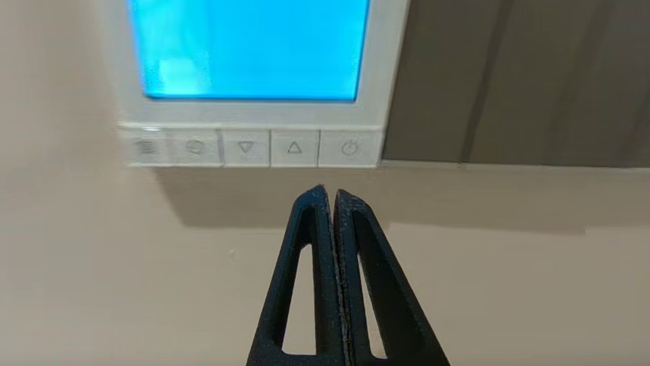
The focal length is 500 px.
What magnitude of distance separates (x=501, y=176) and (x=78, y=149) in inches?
6.50

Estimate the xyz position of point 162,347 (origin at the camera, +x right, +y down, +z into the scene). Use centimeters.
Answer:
(-8.8, 8.9, 26.0)

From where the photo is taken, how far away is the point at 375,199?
209mm

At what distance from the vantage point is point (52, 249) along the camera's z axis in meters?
0.21

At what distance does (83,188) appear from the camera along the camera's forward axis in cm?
19.2

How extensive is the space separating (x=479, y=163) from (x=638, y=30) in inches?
2.30

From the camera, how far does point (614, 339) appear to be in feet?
0.94

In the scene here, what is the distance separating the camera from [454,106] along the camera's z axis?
0.545 ft

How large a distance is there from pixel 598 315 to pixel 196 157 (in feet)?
0.75

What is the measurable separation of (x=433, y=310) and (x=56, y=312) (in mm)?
191

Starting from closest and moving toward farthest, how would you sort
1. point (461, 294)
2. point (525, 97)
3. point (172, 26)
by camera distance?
point (172, 26) < point (525, 97) < point (461, 294)

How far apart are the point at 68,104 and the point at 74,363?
6.51 inches

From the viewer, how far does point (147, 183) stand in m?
0.19

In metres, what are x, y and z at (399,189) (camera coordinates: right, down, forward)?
(0.030, 0.003, 0.207)

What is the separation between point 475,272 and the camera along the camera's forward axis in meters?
0.24

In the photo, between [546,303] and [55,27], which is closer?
[55,27]

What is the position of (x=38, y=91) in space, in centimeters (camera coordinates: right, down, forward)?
(-9.8, -3.1, 16.6)

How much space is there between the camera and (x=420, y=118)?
168 millimetres

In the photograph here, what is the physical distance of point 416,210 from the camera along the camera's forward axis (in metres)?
0.21

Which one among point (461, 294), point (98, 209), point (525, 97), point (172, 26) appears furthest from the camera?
point (461, 294)

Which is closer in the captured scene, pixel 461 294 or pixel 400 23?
pixel 400 23

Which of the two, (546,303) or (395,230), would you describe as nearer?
(395,230)

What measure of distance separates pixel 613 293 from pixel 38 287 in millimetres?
285
